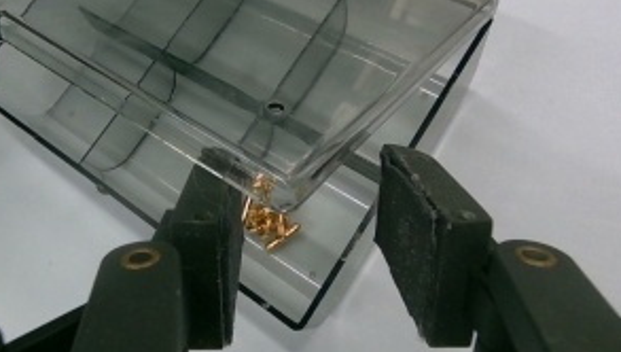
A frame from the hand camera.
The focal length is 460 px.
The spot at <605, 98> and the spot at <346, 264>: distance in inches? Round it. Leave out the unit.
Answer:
5
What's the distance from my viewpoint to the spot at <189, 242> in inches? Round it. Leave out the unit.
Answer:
3
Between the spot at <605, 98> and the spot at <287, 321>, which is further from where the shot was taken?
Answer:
spot at <605, 98>
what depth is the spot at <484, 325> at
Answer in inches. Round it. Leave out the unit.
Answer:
3
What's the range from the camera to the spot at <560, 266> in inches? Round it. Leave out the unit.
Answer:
3
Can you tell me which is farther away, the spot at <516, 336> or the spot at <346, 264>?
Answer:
spot at <346, 264>
